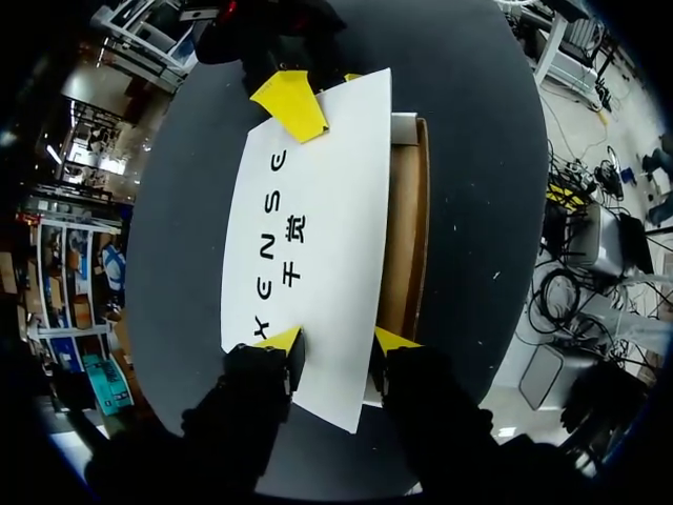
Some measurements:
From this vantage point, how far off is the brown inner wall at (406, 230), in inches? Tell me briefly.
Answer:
Roughly 6.0in from the viewpoint.
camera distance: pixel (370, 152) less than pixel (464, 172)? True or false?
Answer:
True
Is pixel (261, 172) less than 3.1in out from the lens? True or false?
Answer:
False
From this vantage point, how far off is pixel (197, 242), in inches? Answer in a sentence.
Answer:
Pixel (197, 242) sits about 9.2in away.
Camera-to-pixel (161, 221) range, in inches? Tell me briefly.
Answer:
About 11.0in.
